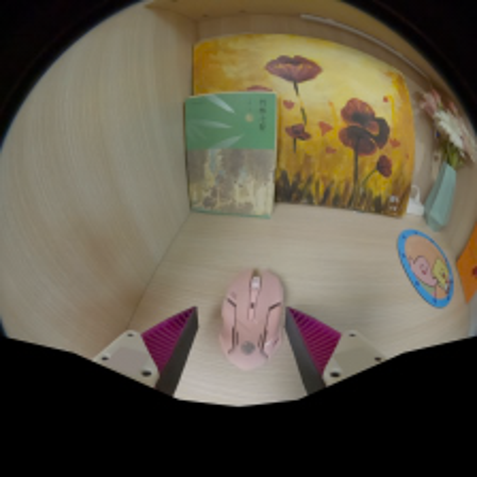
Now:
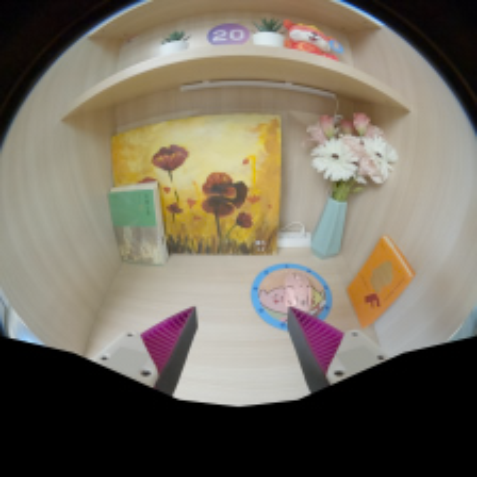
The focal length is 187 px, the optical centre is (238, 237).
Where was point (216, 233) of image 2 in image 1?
[351, 176]
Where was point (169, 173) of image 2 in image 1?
[294, 85]
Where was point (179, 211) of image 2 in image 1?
[306, 137]
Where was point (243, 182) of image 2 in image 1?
[385, 120]
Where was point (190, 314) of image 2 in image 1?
on the gripper
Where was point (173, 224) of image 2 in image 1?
[293, 155]
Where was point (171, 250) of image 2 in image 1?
[279, 196]
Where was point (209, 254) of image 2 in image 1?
[336, 207]
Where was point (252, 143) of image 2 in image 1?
[388, 85]
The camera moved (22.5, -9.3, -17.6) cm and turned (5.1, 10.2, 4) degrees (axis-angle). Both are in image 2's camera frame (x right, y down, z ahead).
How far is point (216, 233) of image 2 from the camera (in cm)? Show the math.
In image 1: (351, 176)
Lens distortion: too large to triangulate
Depth: about 53.0 cm
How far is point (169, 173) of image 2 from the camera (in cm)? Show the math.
In image 1: (294, 85)
Lens distortion: too large to triangulate
Depth: about 45.8 cm
